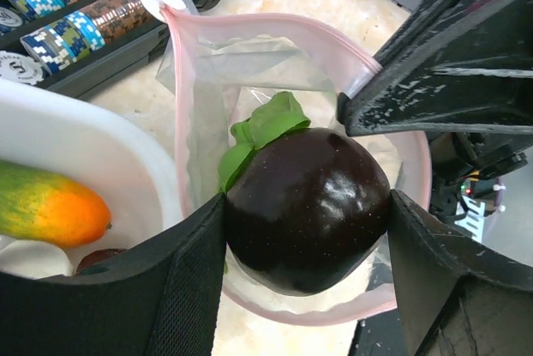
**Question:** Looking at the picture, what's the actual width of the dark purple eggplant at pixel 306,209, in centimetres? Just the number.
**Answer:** 5.1

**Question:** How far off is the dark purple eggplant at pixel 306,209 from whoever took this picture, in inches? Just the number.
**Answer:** 4.6

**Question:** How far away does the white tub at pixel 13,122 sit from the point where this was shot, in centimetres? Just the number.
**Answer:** 23.9

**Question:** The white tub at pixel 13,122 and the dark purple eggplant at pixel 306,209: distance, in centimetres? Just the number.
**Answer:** 23.2

